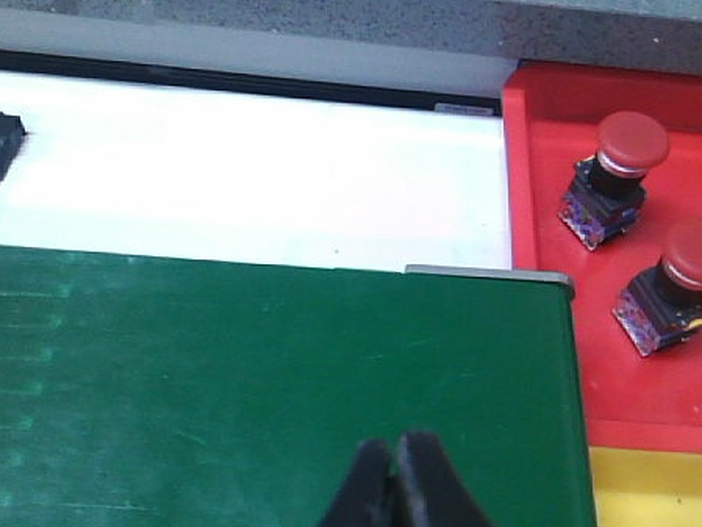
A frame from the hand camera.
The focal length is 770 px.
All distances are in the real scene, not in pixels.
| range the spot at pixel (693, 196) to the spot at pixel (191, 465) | 34.5 centimetres |
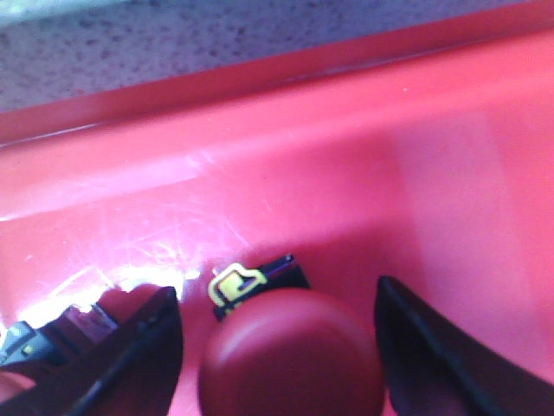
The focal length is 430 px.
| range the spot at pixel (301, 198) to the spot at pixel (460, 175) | 6.1 centimetres |
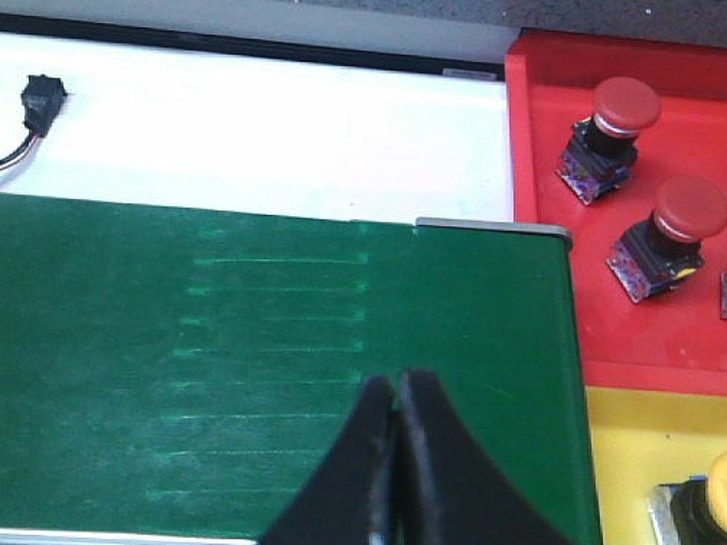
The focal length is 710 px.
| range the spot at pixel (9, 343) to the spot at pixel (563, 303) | 24.3 centimetres |
